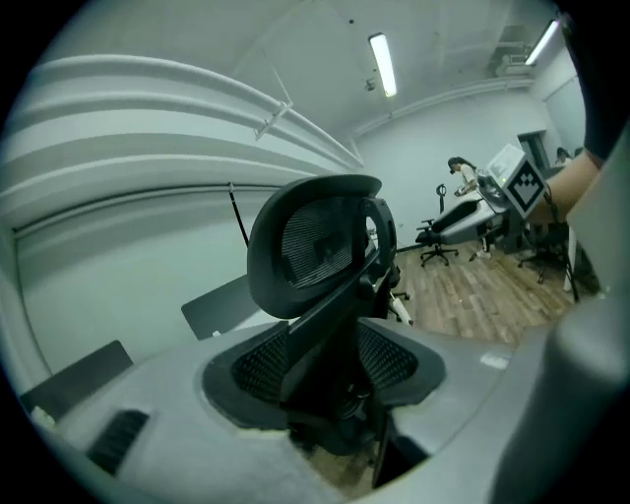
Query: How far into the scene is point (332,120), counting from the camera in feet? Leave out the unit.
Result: 7.4
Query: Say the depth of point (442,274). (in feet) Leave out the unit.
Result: 5.4
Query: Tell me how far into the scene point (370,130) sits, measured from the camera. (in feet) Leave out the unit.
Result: 7.9
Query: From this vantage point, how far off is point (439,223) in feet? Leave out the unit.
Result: 0.8
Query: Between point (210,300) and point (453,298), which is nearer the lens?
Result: point (210,300)
